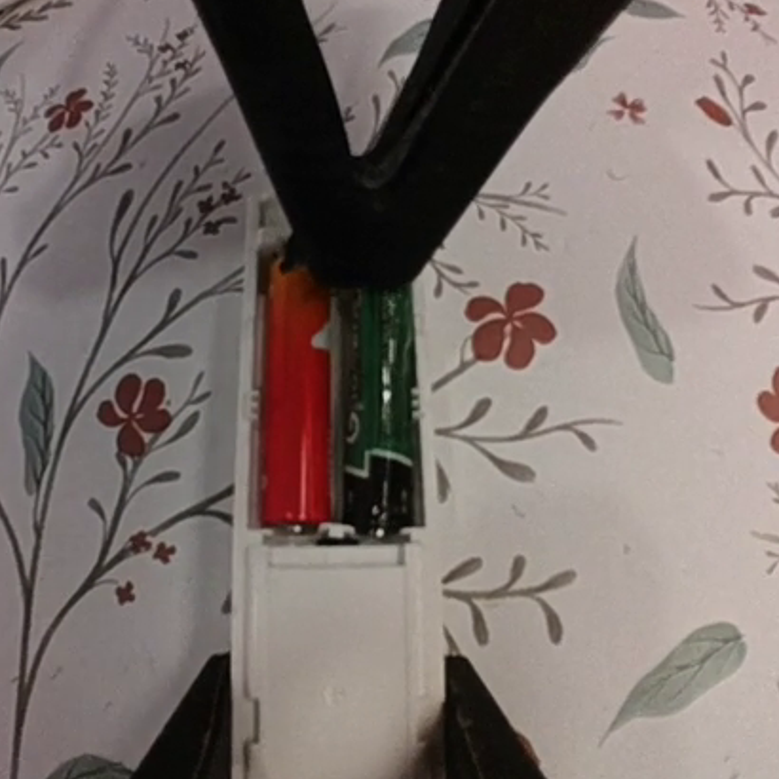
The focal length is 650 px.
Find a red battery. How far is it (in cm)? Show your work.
Location: (297, 401)
Edge pixels: (297, 270), (297, 527)
Apparent size = 527 - 270 = 257 px
Actual size ≈ 3.8 cm
Depth = focal length × actual size / apparent size = 650 × 3.8 / 257 = 9.6 cm
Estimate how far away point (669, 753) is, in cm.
8.8
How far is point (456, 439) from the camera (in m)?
0.11
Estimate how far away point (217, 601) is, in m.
0.10
